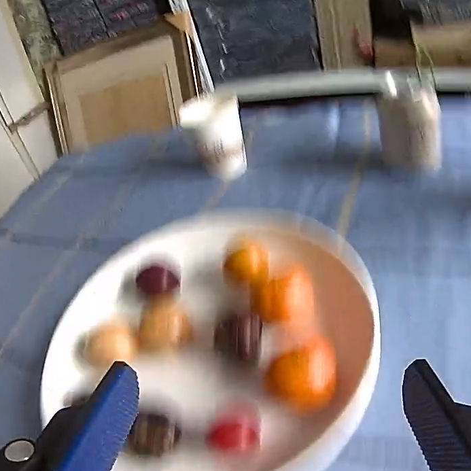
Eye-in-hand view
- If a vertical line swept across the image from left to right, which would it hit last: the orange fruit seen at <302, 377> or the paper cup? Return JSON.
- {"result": "the orange fruit"}
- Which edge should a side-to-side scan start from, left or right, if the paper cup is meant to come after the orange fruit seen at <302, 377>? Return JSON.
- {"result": "right"}
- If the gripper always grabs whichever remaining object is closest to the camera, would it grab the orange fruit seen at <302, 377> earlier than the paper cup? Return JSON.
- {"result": "yes"}
